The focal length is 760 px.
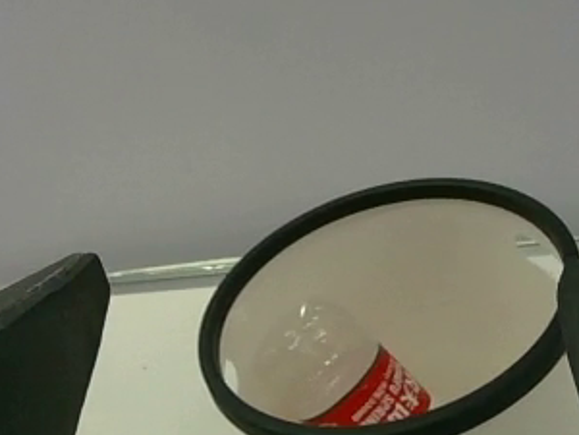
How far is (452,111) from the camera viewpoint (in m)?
0.72

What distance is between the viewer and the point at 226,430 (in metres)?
0.69

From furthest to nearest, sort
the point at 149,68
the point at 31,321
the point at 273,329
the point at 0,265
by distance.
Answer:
the point at 0,265, the point at 149,68, the point at 273,329, the point at 31,321

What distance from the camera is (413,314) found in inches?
18.67

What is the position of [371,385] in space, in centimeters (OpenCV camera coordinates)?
(4.5, 9.0, 41.5)

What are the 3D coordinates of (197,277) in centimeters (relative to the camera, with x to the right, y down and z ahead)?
(-10.7, 6.9, 91.3)

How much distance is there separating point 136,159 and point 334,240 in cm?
45.3

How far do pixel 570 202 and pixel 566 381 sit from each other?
0.46 meters

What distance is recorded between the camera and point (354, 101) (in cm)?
74.5

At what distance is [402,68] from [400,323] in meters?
0.31

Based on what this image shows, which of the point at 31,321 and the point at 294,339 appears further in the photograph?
the point at 294,339

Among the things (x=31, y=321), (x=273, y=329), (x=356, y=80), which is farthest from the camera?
(x=356, y=80)

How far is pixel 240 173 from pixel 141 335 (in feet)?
0.68

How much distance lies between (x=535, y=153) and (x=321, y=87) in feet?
0.72

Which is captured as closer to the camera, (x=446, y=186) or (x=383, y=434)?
(x=383, y=434)

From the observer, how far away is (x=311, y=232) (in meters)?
0.46

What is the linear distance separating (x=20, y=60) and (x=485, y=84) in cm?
48.9

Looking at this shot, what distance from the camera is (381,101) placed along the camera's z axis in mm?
737

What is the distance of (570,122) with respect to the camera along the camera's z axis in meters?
0.70

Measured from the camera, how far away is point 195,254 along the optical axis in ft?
3.03

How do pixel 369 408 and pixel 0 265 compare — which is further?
pixel 0 265

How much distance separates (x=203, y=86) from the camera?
77.8 cm

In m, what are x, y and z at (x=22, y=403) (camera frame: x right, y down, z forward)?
(-0.039, 0.027, 0.117)
